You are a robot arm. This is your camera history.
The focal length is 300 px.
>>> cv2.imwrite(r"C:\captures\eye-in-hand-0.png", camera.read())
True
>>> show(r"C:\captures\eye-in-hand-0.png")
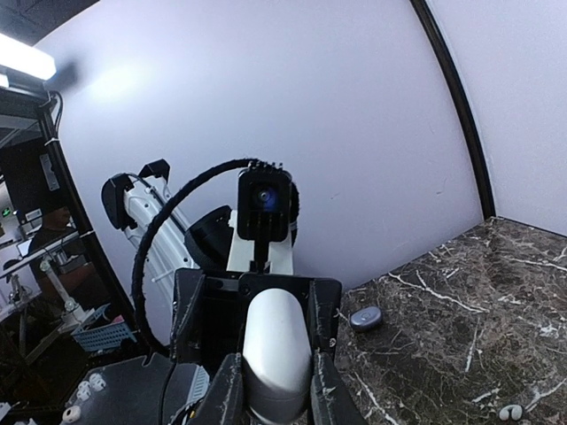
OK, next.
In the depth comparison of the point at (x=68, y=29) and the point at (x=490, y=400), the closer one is the point at (x=490, y=400).
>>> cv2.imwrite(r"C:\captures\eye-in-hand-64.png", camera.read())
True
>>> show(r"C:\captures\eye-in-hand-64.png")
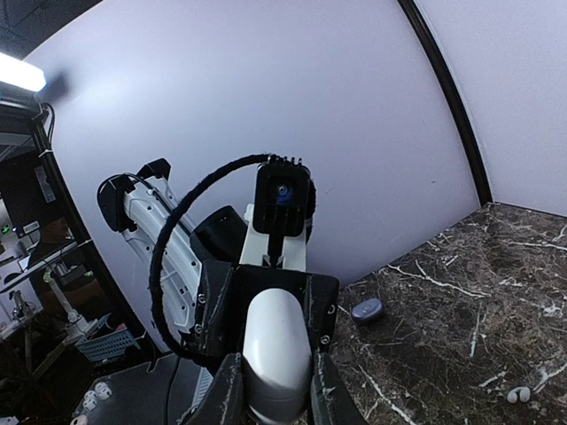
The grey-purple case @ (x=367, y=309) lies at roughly 512 mm from the camera.
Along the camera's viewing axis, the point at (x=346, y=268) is 729 mm out.
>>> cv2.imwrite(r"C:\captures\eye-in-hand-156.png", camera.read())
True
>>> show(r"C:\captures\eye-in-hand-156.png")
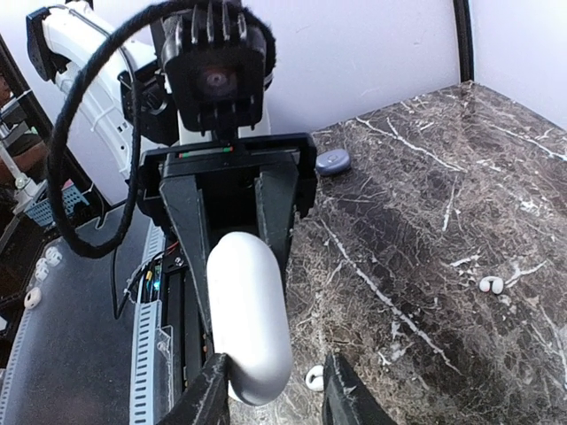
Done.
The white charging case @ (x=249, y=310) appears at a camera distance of 109 mm.
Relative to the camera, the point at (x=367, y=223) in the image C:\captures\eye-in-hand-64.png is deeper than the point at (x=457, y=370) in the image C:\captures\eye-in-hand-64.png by 405 mm.
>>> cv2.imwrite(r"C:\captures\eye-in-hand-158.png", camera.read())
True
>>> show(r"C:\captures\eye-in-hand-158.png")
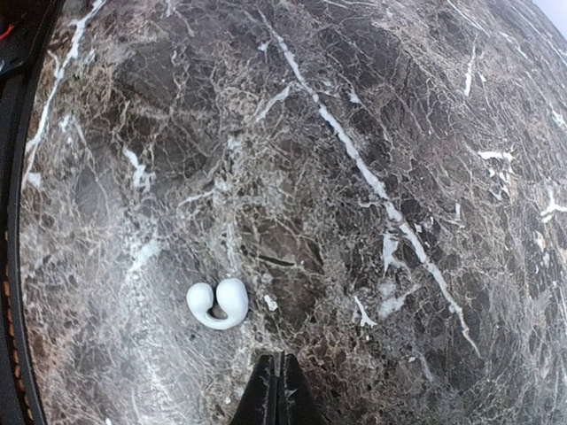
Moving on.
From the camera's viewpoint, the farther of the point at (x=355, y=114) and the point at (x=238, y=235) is the point at (x=355, y=114).
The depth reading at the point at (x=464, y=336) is 137 mm.
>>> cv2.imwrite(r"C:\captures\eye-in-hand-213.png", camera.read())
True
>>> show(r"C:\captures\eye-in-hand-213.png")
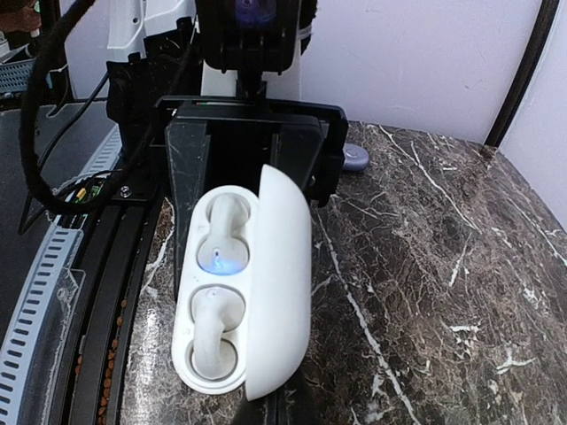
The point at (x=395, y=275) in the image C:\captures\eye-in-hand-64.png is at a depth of 622 mm.
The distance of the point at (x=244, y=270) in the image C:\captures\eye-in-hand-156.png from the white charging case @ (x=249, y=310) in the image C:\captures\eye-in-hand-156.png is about 16 mm.
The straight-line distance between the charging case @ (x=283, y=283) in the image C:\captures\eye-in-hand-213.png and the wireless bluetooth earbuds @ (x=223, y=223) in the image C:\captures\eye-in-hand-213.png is 30 mm.
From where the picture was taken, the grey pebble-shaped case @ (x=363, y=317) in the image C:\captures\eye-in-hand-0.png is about 520 mm away.
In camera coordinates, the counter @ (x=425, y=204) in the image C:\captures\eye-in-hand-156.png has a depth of 392 mm.
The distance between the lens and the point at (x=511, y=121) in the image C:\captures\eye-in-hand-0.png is 531 mm.
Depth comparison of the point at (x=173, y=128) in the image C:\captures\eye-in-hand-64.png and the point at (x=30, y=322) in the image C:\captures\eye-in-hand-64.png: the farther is the point at (x=30, y=322) in the image C:\captures\eye-in-hand-64.png.
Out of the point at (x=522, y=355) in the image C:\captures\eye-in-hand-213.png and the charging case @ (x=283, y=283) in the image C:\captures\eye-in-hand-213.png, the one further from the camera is the point at (x=522, y=355) in the image C:\captures\eye-in-hand-213.png.
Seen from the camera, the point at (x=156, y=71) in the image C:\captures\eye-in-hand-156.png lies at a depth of 239 mm.
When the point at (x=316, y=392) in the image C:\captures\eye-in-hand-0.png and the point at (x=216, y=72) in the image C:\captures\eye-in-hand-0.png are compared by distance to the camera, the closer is the point at (x=316, y=392) in the image C:\captures\eye-in-hand-0.png.
